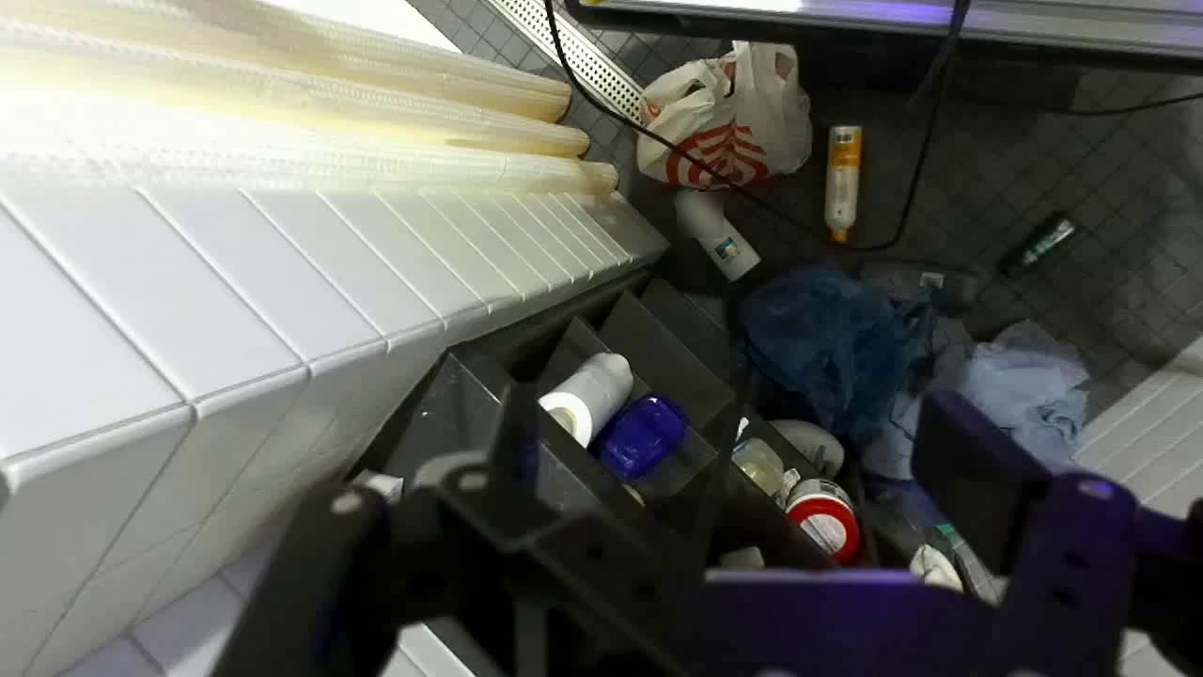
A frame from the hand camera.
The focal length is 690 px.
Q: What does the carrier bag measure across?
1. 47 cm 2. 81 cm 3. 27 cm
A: 3.
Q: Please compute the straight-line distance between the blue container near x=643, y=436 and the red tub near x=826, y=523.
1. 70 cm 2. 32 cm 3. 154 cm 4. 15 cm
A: 2.
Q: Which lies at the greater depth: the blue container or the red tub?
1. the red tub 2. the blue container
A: 1.
